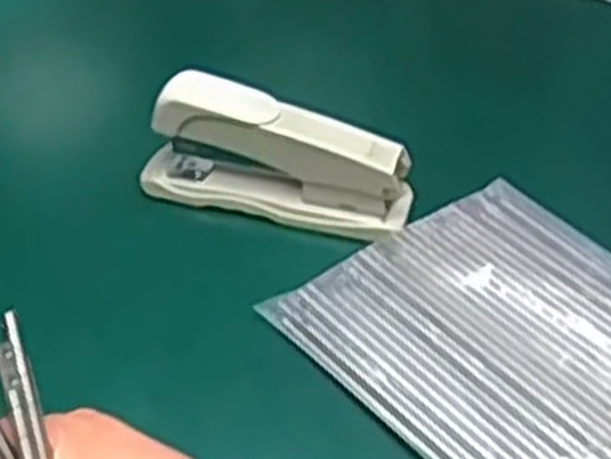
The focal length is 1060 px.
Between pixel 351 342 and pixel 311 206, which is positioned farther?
pixel 311 206

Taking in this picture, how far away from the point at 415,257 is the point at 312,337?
66 mm

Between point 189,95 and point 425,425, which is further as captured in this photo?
point 189,95

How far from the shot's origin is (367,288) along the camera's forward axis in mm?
449

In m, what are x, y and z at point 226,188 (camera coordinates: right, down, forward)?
(-0.037, -0.019, 0.496)

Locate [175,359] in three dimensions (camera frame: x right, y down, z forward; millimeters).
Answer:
(-55, 55, 451)

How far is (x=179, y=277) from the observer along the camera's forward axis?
18.47 inches

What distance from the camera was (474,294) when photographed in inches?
17.55

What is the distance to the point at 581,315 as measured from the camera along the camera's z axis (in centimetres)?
43.4

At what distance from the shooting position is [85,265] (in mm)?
485

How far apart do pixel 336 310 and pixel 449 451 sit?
0.082 metres

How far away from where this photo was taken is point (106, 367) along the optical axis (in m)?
0.458

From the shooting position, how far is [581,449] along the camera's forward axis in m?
0.381

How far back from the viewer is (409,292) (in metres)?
0.448

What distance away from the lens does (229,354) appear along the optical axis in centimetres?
44.2

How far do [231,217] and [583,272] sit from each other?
15.9 centimetres

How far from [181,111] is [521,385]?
191 millimetres

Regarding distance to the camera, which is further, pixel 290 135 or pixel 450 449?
pixel 290 135

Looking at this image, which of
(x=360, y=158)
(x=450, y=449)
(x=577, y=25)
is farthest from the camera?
(x=577, y=25)

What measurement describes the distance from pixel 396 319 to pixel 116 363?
123 millimetres

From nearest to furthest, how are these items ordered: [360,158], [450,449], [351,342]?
1. [450,449]
2. [351,342]
3. [360,158]

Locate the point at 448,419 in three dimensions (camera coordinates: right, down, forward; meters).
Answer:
(0.053, 0.070, 0.396)
